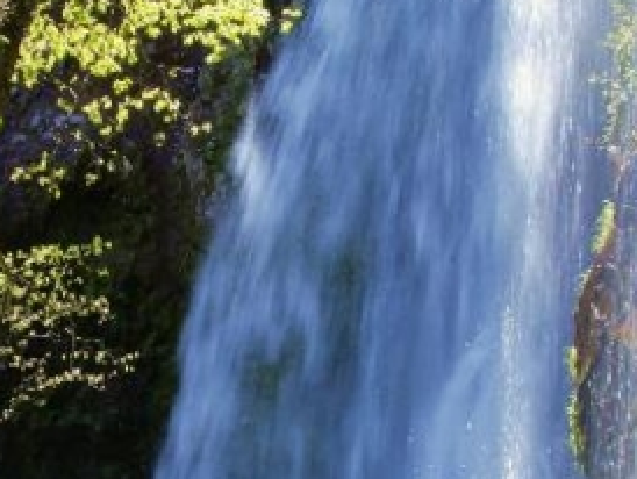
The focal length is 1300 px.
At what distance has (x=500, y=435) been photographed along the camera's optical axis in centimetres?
1559

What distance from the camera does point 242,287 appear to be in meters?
19.9

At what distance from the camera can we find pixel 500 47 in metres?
18.1

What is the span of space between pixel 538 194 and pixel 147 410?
25.3 ft

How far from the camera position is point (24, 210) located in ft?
64.8

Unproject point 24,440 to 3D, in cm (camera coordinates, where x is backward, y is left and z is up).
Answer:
(-2056, 470, -322)

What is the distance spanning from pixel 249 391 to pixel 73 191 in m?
4.13

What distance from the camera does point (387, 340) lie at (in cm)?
1828

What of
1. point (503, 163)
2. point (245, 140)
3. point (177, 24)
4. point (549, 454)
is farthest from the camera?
point (245, 140)

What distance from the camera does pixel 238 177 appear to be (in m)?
20.4

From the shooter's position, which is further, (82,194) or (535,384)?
(82,194)

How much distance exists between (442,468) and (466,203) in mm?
3733

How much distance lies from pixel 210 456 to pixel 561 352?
6.62m

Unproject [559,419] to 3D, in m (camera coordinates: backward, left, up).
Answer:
(-14.84, -2.72, -2.04)

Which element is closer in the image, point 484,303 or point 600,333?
point 600,333

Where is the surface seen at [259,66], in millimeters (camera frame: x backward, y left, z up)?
(-21133, 964, 2799)

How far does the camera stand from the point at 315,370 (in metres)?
19.1

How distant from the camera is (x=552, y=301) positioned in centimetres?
1528

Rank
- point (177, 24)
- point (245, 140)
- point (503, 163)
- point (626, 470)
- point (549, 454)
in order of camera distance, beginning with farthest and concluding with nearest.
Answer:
point (245, 140), point (503, 163), point (549, 454), point (626, 470), point (177, 24)

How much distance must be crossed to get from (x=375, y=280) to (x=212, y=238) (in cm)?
310

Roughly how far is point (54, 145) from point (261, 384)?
4880 mm

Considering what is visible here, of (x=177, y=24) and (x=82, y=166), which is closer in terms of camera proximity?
(x=177, y=24)

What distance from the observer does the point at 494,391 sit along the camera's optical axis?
1589 cm
